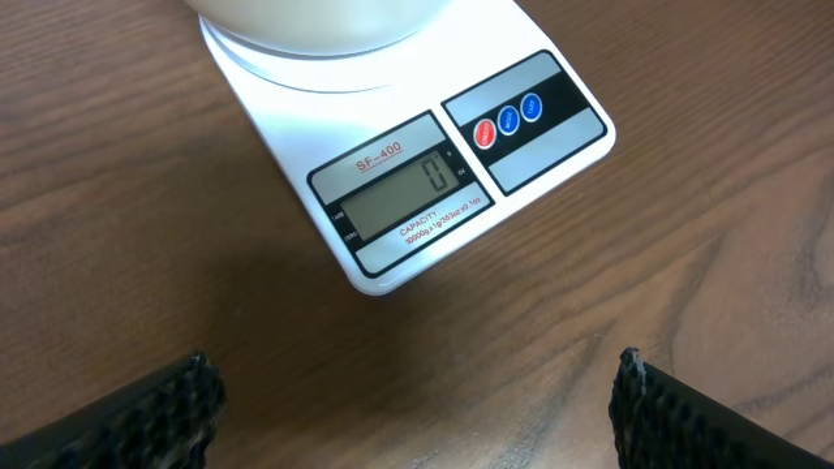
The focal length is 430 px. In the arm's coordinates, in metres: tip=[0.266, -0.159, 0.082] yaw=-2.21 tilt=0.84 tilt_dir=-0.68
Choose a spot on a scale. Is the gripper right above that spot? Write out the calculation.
Scale: at (390, 106)
Spot straight below the gripper: (407, 394)
Offset right in the picture ≈ -0.011 m
Offset up in the picture ≈ 0.127 m
Picture right, in the arm's axes = (cos(yaw), sin(yaw)) = (cos(-2.21), sin(-2.21)) = (-0.597, -0.803)
Picture up, in the arm's axes = (-sin(yaw), cos(yaw)) = (0.803, -0.597)
Move = offset right × picture right + offset up × picture up = -0.011 × (-0.597, -0.803) + 0.127 × (0.803, -0.597) = (0.109, -0.067) m
New position = tip + move = (0.266, -0.159) + (0.109, -0.067) = (0.375, -0.226) m
Length of the move = √(0.109² + (-0.067)²) = 0.128 m
Lined up (within 0.02 m)? 0.128 ≥ 0.02, so no
